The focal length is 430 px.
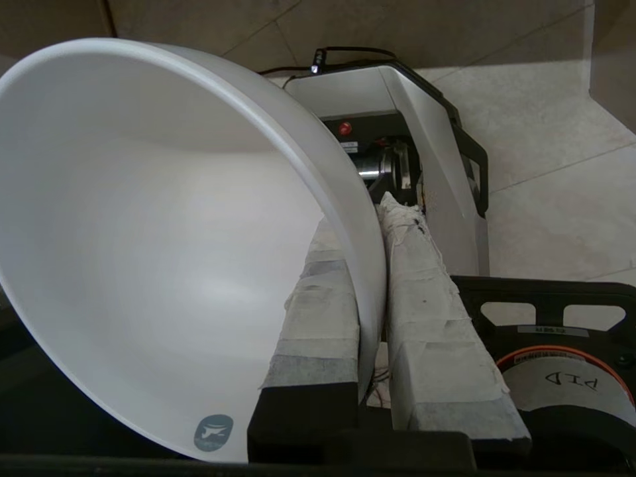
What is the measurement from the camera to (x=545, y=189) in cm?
112.1

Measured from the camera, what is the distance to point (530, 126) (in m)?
1.064

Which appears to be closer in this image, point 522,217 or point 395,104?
point 395,104

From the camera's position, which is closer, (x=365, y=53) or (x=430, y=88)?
(x=430, y=88)

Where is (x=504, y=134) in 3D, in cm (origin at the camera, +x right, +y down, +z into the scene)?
(48.8, -27.0, 109.6)

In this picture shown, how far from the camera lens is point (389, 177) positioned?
1.058m

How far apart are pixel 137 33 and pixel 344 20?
65.1 centimetres

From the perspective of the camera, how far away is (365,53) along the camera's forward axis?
111.7 centimetres

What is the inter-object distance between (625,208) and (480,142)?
41.0 centimetres

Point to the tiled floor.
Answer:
[602,198]

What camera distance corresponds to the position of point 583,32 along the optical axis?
0.941m

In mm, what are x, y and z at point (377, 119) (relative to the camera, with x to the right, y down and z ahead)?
(135, -266, 956)

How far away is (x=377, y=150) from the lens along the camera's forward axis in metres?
1.039

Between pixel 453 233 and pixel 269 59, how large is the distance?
70.8 centimetres

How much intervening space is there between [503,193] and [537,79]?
0.985ft

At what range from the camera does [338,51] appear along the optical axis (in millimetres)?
1132

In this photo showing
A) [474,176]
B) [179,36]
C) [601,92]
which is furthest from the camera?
[179,36]

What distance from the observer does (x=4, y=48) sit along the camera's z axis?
104.9 centimetres
